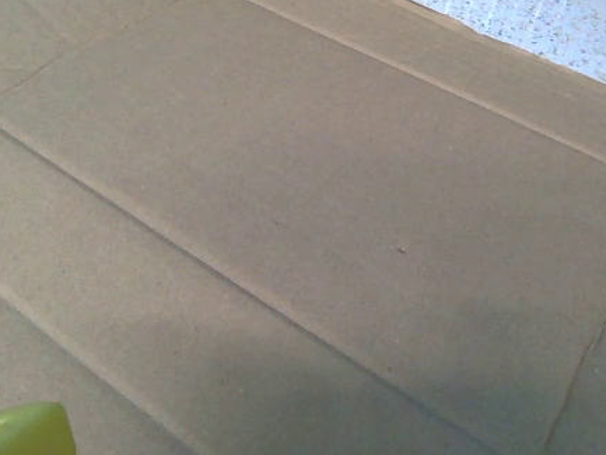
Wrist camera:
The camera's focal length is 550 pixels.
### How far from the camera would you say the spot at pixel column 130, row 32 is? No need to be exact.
About 30 centimeters from the camera.

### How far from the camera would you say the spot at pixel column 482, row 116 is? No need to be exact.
About 27 centimeters from the camera.

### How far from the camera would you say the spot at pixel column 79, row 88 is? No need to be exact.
About 27 centimeters from the camera.

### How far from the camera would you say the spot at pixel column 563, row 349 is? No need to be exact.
About 19 centimeters from the camera.

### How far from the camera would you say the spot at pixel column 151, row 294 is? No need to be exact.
About 20 centimeters from the camera.

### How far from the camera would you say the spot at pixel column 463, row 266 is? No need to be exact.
About 21 centimeters from the camera.

